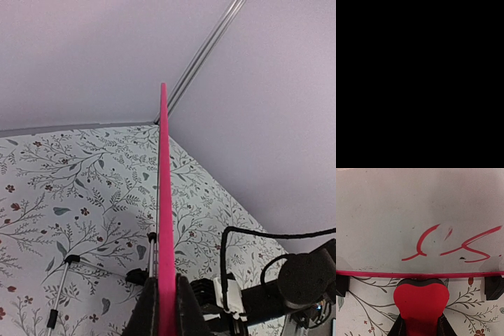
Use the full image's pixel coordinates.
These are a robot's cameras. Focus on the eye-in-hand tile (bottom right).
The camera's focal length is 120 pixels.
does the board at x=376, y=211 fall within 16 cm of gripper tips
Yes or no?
yes

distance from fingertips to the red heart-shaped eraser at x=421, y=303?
approx. 2.5 cm

